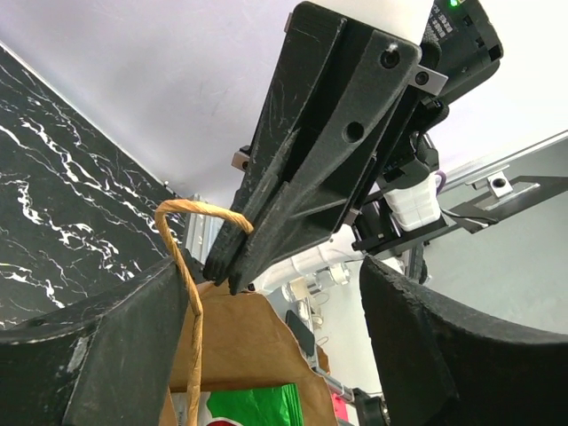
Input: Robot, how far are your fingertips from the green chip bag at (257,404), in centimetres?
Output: 24
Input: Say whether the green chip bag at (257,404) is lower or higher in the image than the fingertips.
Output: lower
